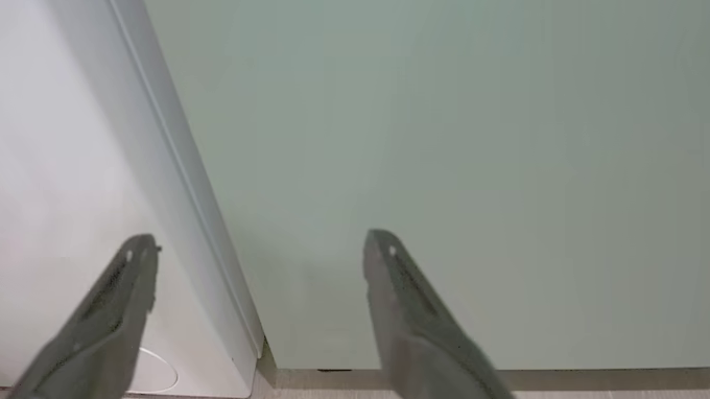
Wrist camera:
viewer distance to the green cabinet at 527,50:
22.3 cm
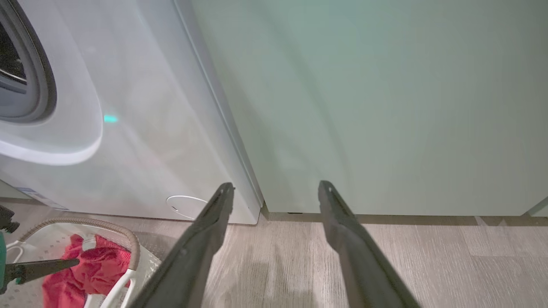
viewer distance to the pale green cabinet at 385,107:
19.0 cm
